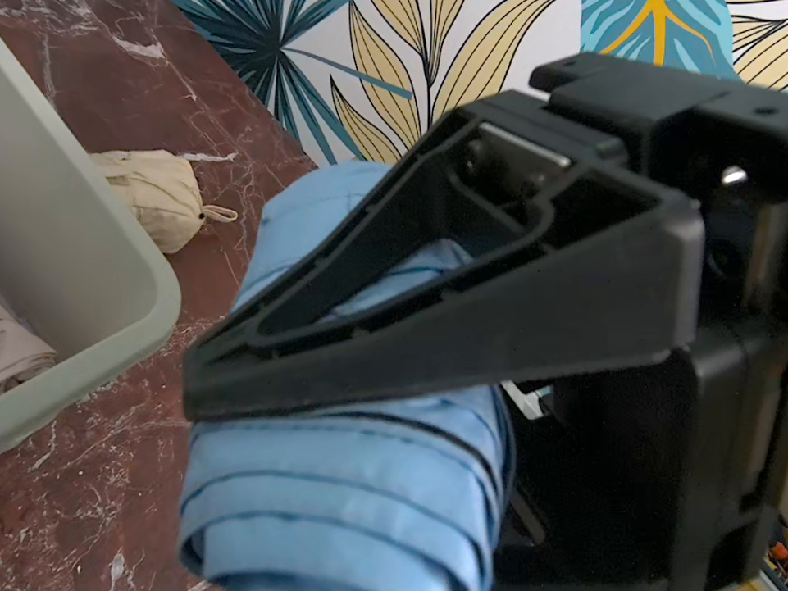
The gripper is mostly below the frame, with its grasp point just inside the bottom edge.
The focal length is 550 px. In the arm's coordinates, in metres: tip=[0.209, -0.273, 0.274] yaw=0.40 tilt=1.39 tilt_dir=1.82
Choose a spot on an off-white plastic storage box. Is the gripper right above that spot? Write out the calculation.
Off-white plastic storage box: at (37, 175)
Spot straight below the gripper: below the picture
Gap right in the picture ≈ -0.089 m
Gap up in the picture ≈ 0.200 m
Picture right, in the arm's axes = (cos(yaw), sin(yaw)) = (cos(0.40), sin(0.40)) = (0.921, 0.389)
Picture up, in the arm's axes = (-sin(yaw), cos(yaw)) = (-0.389, 0.921)
Move = gap right · picture right + gap up · picture up = -0.089 · (0.921, 0.389) + 0.200 · (-0.389, 0.921) = (-0.160, 0.150) m
Goal = tip + move = (0.209, -0.273) + (-0.160, 0.150) = (0.049, -0.123) m
Length of the move = √((-0.160)² + 0.150²) = 0.219 m
Lined up (within 0.02 m)? 0.219 ≥ 0.02, so no
